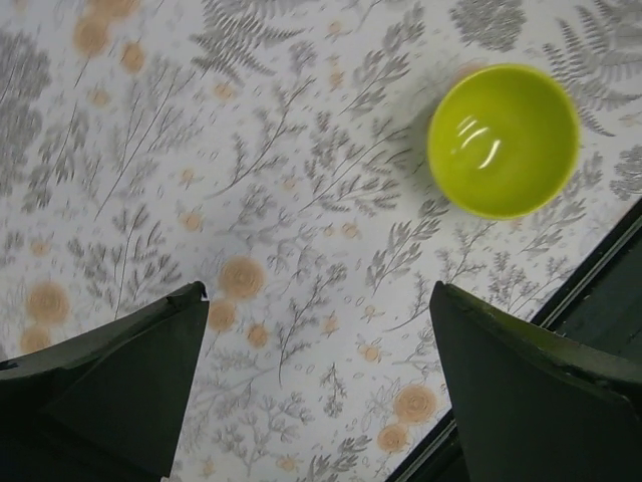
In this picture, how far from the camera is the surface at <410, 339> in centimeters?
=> 36.4
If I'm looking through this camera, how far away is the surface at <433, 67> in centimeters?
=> 33.1
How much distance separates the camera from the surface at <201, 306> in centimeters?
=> 14.1
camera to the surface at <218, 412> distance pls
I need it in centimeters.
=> 37.3
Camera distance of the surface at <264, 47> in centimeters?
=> 32.9
